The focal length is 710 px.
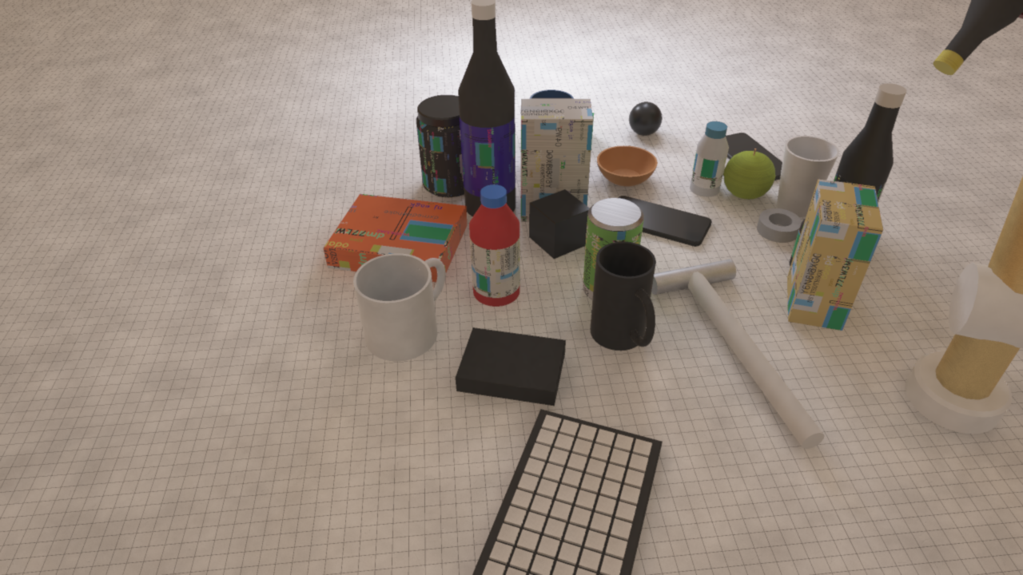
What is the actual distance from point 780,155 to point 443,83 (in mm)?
643

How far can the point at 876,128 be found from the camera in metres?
0.858

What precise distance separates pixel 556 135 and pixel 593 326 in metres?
0.271

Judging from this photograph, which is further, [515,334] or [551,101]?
[551,101]

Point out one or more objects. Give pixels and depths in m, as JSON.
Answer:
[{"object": "jar", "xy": [440, 145], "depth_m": 1.024}, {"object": "mug", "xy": [403, 318], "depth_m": 0.788}]

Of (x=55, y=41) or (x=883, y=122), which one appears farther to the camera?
(x=55, y=41)

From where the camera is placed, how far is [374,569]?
636mm

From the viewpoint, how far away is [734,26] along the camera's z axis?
1.602m

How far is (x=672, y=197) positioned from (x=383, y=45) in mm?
793

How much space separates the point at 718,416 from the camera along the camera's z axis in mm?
763

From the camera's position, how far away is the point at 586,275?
0.892m

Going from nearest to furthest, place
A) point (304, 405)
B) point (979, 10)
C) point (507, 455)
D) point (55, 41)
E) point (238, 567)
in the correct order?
point (238, 567) → point (507, 455) → point (304, 405) → point (979, 10) → point (55, 41)

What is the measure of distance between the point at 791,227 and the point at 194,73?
3.857ft

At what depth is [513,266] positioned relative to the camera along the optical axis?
0.869 meters

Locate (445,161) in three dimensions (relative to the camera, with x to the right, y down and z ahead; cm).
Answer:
(-9.6, -18.4, 104.1)

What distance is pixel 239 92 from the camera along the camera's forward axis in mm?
1373

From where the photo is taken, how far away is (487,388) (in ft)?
2.554

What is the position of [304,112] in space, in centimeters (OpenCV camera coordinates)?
(-37.9, -32.2, 130.8)
